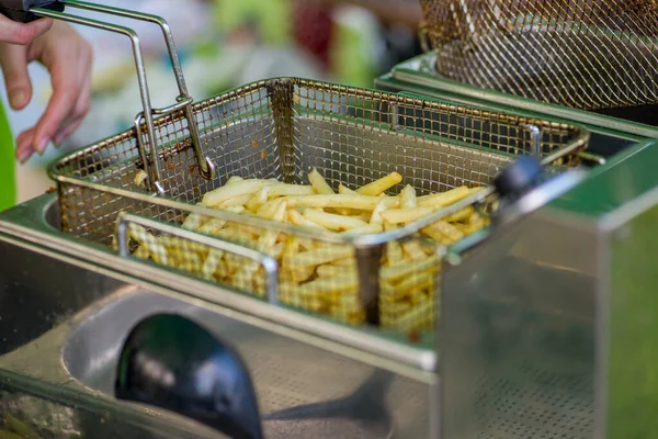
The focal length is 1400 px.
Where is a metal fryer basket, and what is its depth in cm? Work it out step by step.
Location: (292, 154)
Edge pixels: (59, 193), (586, 145)
Apparent size = √((586 - 59)² + (193 - 145)²) = 529 px
Actual size ≈ 31.0 cm
Depth = focal length · actual size / apparent size = 1400 · 31.0 / 529 = 82.0 cm
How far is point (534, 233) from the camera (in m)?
0.649
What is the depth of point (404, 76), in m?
0.959
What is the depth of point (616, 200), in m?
0.651
